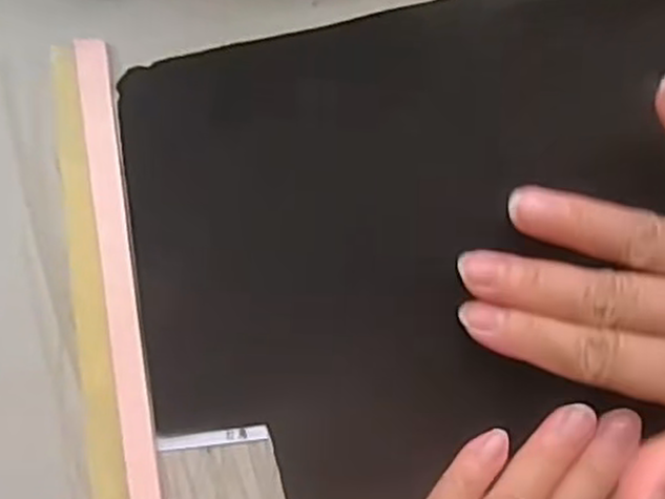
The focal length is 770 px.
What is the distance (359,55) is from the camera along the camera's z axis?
27.2 centimetres

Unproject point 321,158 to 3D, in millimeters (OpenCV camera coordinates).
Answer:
(-2, -32, 278)

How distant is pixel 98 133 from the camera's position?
0.275 meters

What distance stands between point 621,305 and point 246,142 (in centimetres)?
13.9

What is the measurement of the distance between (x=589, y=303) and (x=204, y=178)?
138 mm

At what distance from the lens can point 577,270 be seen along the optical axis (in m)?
0.253

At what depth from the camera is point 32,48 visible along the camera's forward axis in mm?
278

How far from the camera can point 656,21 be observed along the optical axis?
263mm

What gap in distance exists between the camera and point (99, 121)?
0.900 ft

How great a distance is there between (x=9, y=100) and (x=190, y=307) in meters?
0.088

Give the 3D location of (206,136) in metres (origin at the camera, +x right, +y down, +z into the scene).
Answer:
(-0.040, -0.038, 0.274)

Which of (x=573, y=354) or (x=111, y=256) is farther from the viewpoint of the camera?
(x=111, y=256)

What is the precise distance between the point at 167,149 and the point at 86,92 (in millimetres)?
31

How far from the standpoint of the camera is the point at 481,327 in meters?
0.260

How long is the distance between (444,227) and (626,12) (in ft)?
0.331

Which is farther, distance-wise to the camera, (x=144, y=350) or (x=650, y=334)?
(x=144, y=350)

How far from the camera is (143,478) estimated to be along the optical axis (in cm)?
27.7

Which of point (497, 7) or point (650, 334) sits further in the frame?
point (497, 7)

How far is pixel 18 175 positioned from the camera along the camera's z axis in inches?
11.02

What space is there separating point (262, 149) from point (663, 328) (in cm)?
14.9

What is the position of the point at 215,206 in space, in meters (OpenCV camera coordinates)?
(-0.038, -0.014, 0.276)
